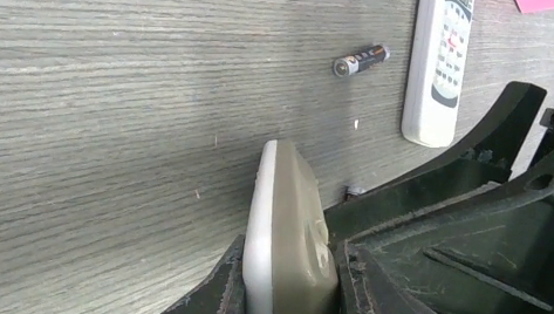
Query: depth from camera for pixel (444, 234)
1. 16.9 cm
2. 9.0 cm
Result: 1
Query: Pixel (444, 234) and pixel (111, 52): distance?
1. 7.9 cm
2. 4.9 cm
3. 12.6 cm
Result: 3
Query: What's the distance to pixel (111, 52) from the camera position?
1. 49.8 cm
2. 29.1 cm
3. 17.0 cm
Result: 3
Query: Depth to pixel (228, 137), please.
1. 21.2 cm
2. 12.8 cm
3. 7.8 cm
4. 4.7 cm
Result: 1
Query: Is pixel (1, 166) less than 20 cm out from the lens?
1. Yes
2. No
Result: 1
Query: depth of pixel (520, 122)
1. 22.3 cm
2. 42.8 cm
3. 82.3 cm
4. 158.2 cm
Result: 1
